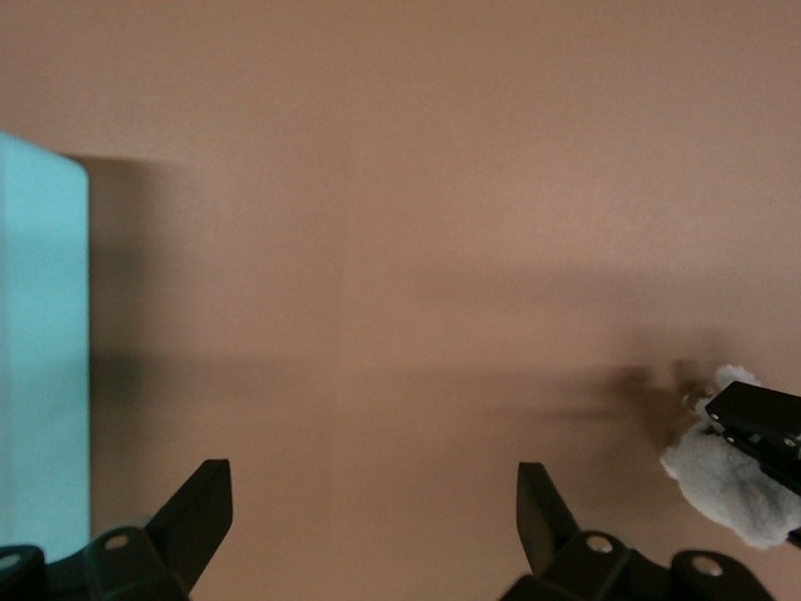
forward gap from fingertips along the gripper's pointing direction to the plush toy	132mm.
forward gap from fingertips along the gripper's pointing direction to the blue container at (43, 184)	109mm.
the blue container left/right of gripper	Left.
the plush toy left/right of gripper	Right.
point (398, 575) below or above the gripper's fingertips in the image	Below.
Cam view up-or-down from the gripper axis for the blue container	Up.
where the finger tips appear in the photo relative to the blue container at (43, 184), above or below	Below.
